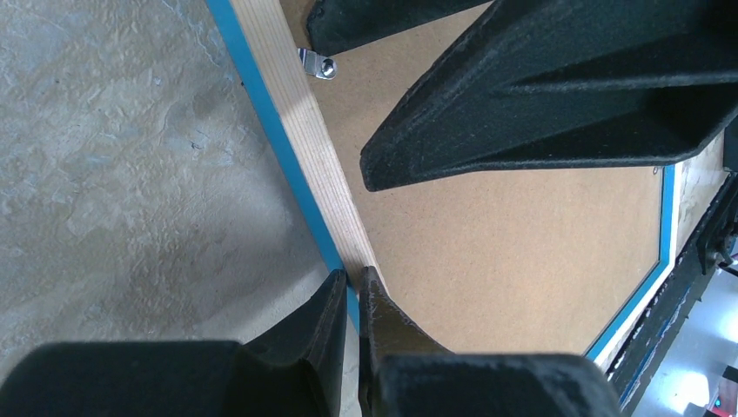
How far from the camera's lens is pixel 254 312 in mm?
147

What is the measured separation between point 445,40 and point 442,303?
5.23 inches

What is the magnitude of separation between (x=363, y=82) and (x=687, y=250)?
513 mm

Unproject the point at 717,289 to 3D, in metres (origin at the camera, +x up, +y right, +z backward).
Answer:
(-0.120, 0.529, -0.571)

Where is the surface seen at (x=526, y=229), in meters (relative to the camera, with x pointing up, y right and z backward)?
(-0.011, 0.096, -0.236)

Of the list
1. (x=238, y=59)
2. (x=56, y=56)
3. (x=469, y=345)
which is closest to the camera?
(x=56, y=56)

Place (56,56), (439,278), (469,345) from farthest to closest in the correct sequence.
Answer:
(469,345) > (439,278) > (56,56)

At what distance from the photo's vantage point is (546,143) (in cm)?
9.2

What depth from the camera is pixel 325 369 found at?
0.235 feet

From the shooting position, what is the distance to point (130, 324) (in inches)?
4.82

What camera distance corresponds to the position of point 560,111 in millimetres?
86

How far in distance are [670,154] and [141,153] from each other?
0.145 m

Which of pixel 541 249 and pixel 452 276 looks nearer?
pixel 452 276

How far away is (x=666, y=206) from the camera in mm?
364

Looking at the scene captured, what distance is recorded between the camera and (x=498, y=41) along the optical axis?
0.216ft

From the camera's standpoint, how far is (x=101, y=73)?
0.342 ft

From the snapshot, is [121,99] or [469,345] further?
[469,345]

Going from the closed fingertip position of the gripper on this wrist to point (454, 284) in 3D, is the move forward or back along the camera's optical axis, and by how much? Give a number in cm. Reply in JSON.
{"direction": "forward", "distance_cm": 5.9}

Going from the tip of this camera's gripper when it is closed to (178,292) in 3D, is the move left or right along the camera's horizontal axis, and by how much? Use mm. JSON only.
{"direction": "left", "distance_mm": 60}

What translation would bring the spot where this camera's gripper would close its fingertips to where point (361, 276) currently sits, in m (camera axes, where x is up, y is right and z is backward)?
(0.001, 0.003, 0.010)

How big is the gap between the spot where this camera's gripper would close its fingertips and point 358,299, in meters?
0.013

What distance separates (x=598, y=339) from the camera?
34.7 cm

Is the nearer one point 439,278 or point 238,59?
point 238,59

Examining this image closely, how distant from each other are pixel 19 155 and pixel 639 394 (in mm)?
603

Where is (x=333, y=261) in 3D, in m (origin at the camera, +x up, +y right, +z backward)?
(-0.020, -0.017, -0.152)

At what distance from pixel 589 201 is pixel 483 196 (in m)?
0.124
